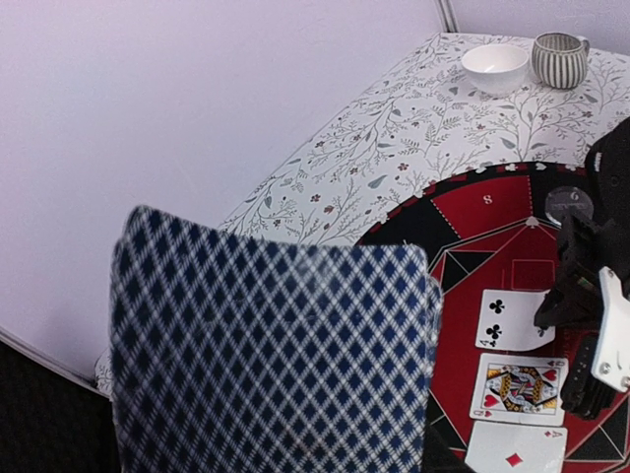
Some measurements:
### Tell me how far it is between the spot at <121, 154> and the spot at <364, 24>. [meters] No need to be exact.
around 0.54 meters

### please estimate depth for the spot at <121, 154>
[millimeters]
around 444 millimeters

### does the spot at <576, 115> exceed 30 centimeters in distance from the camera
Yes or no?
yes

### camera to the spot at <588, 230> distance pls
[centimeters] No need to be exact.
around 19 centimeters

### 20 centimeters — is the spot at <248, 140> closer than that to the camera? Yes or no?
no

